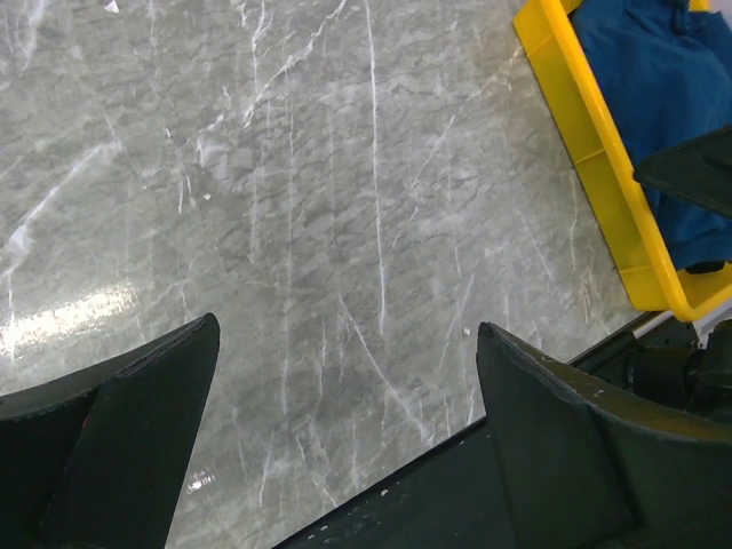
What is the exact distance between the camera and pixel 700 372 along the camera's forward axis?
0.361 meters

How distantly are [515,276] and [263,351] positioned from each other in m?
0.246

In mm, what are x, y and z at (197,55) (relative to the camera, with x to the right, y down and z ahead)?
(-132, -175, 350)

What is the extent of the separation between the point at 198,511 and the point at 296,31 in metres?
0.386

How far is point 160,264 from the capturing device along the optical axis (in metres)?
0.317

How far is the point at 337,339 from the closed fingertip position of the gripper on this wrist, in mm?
210

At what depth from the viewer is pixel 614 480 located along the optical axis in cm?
6.7

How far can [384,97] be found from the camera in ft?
1.336

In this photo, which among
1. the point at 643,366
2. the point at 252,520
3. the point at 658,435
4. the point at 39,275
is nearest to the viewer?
the point at 658,435

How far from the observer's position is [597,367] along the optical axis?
1.454 feet

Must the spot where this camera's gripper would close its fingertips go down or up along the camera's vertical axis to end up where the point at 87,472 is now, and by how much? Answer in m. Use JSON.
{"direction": "down", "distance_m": 0.018}

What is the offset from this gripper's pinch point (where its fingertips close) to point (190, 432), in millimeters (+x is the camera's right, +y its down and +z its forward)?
(-44, 27, -22)

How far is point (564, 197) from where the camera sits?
46.8cm

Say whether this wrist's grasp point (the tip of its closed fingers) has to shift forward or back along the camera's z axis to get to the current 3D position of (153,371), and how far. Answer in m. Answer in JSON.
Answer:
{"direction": "back", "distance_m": 0.046}

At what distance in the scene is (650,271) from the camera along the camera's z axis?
439mm

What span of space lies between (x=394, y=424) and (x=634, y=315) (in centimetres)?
30.2

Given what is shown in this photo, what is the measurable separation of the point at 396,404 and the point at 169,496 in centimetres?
26.7

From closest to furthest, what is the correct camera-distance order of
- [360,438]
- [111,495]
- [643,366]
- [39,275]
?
1. [111,495]
2. [39,275]
3. [360,438]
4. [643,366]

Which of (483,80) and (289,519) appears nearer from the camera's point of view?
(289,519)

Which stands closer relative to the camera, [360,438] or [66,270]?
[66,270]

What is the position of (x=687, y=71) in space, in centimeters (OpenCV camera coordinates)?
(31.3, -19.9, 42.8)

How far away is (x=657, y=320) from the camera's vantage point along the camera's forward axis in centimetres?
47.9

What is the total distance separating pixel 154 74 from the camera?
336 mm

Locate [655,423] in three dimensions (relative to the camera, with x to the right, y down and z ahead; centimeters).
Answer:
(4.7, 2.3, 7.1)

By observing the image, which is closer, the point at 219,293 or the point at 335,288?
the point at 219,293

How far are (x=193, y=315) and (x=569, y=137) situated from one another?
1.344 ft

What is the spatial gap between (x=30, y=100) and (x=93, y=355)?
181mm
